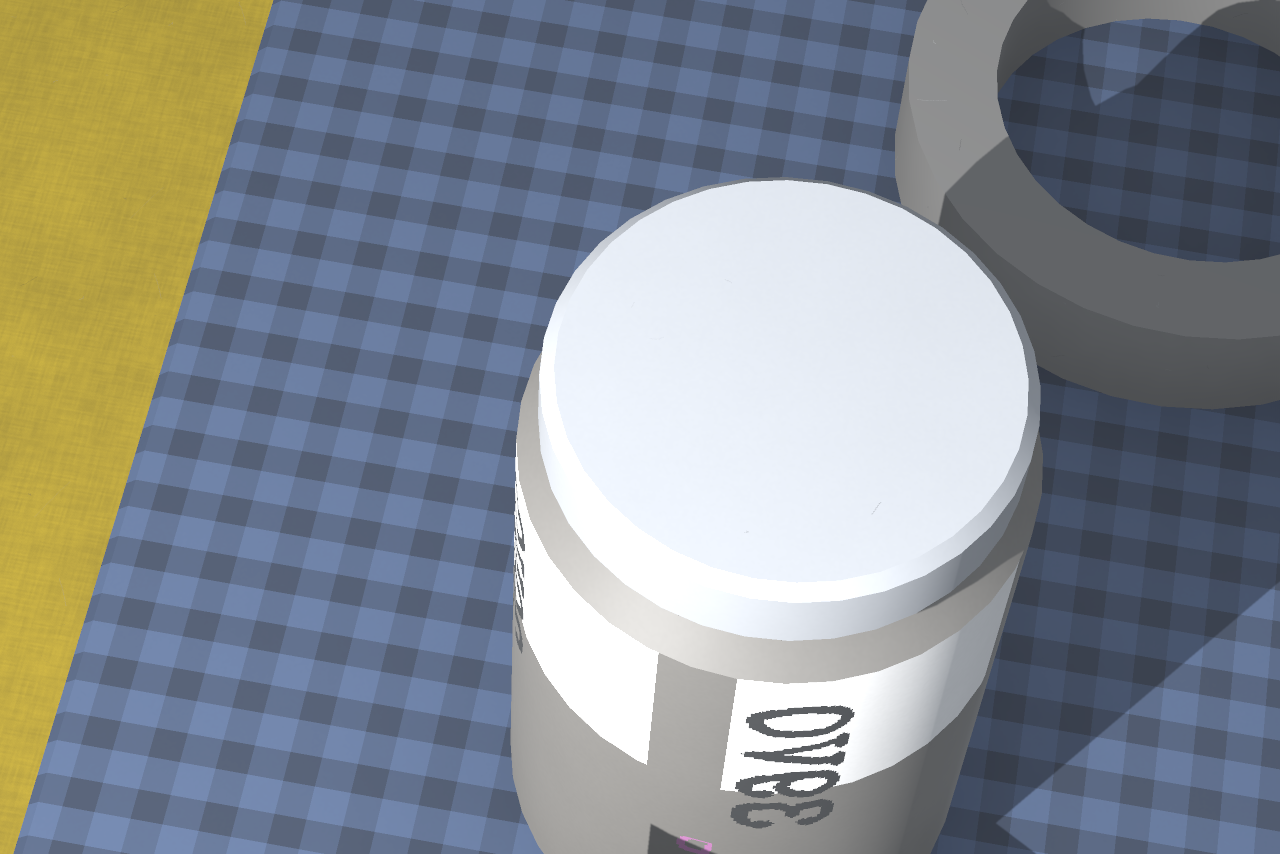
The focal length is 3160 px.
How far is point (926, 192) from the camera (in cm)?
59.4
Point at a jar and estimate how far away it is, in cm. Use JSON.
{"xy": [766, 527], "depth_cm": 42.8}
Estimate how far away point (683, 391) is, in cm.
43.9
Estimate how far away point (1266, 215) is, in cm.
61.5
